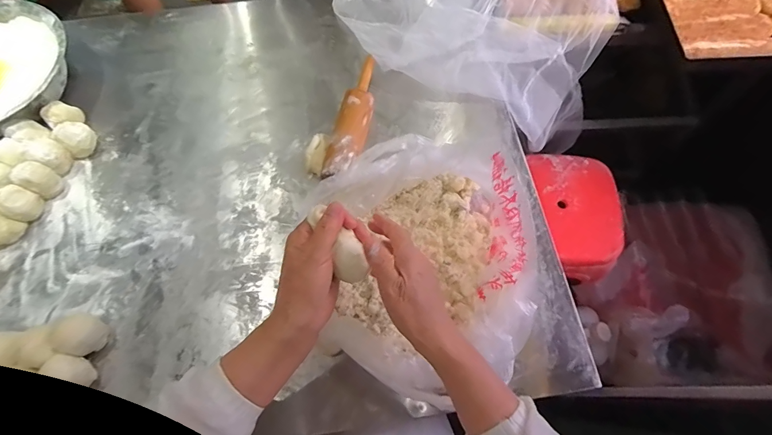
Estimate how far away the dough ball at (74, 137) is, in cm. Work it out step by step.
Endpoints: (59, 123), (91, 154)
Actual size ≈ 7.4 cm
Size in pixels = √((91 - 59)² + (154 - 123)²) = 45 px
Focal length ≈ 390 px
Depth = focal length · actual size / size in pixels = 390 · 7.4 / 45 = 64.1 cm
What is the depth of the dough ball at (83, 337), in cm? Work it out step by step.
Endpoints: (48, 334), (110, 334)
Actual size ≈ 8.1 cm
Size in pixels = 110 - 48 = 62 px
Depth = focal length · actual size / size in pixels = 390 · 8.1 / 62 = 51.0 cm
